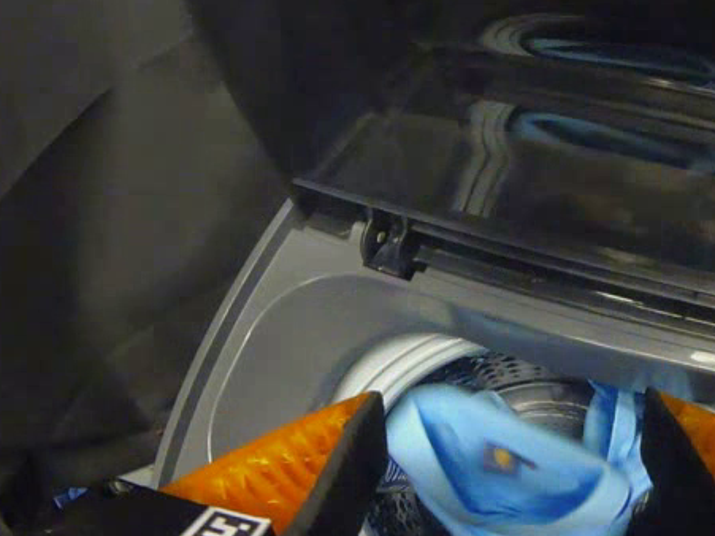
lid (x, y)	x=634, y=72
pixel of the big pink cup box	no big pink cup box in this image
front-most of the spot at pixel x=655, y=286, the spot at pixel x=432, y=199	the spot at pixel x=655, y=286
